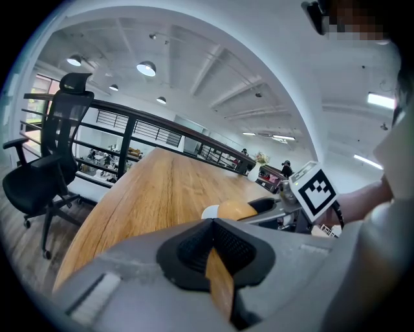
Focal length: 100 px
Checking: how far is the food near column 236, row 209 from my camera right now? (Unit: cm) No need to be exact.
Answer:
Looks like 18 cm.
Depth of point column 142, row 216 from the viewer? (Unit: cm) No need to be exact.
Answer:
Point column 142, row 216 sits about 14 cm away.
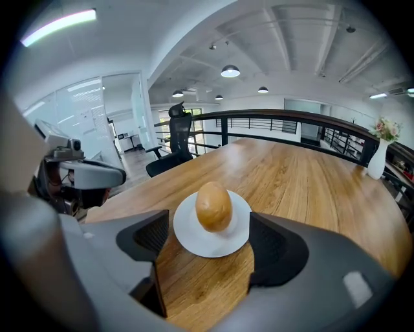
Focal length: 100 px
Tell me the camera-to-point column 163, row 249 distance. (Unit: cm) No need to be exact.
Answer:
I'd say 13 cm.
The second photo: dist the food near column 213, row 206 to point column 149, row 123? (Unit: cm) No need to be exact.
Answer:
~271 cm
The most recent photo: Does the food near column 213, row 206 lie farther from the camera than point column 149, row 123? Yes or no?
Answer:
no
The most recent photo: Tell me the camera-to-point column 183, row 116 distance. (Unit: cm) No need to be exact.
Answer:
Estimated at 108 cm.
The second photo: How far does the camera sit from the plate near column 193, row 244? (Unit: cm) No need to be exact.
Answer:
Depth: 13 cm.
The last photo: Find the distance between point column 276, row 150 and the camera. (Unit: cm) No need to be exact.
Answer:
About 47 cm.
